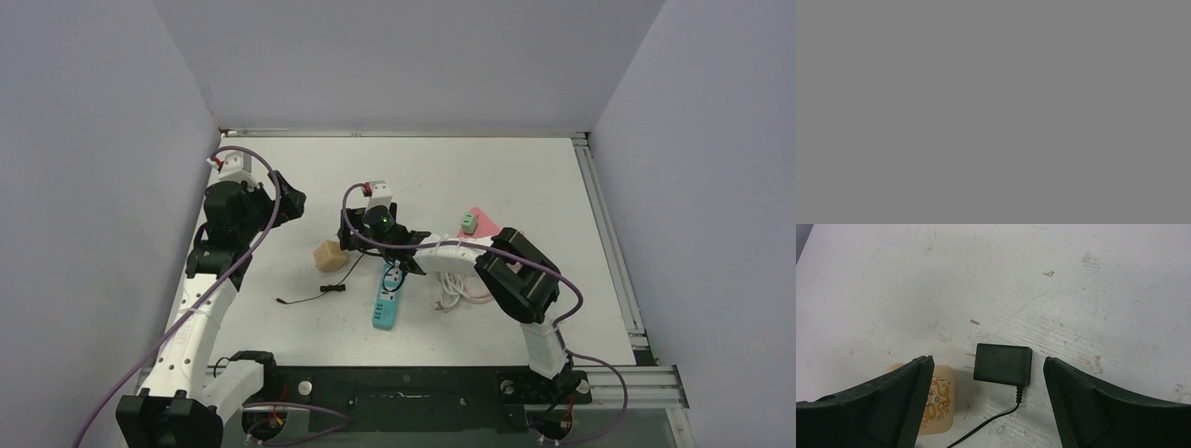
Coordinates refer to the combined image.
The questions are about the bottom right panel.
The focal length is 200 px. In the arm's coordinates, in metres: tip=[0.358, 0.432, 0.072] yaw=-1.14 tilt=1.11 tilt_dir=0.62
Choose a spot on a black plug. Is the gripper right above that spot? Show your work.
Black plug: at (1003, 364)
Spot straight below the gripper: (1001, 363)
Offset right in the picture ≈ 0.001 m
Offset up in the picture ≈ -0.002 m
Picture right, in the arm's axes = (cos(yaw), sin(yaw)) = (cos(-1.14), sin(-1.14)) = (0.418, -0.909)
Picture up, in the arm's axes = (-sin(yaw), cos(yaw)) = (0.909, 0.418)
Move = offset right × picture right + offset up × picture up = 0.001 × (0.418, -0.909) + (-0.002) × (0.909, 0.418) = (-0.001, -0.002) m
Goal = tip + move = (0.358, 0.432) + (-0.001, -0.002) = (0.357, 0.430) m
Length of the move = √((-0.001)² + (-0.002)²) = 0.002 m
Lined up (within 0.02 m)? 0.002 < 0.02, so yes
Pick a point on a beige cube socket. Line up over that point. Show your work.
Beige cube socket: at (936, 399)
Spot straight below the gripper: (1001, 363)
Offset right in the picture ≈ -0.048 m
Offset up in the picture ≈ -0.031 m
Picture right, in the arm's axes = (cos(yaw), sin(yaw)) = (cos(-1.14), sin(-1.14)) = (0.418, -0.909)
Picture up, in the arm's axes = (-sin(yaw), cos(yaw)) = (0.909, 0.418)
Move = offset right × picture right + offset up × picture up = -0.048 × (0.418, -0.909) + (-0.031) × (0.909, 0.418) = (-0.048, 0.031) m
Goal = tip + move = (0.358, 0.432) + (-0.048, 0.031) = (0.310, 0.463) m
Length of the move = √((-0.048)² + 0.031²) = 0.057 m
Already lined up (within 0.02 m)? 0.057 ≥ 0.02, so no
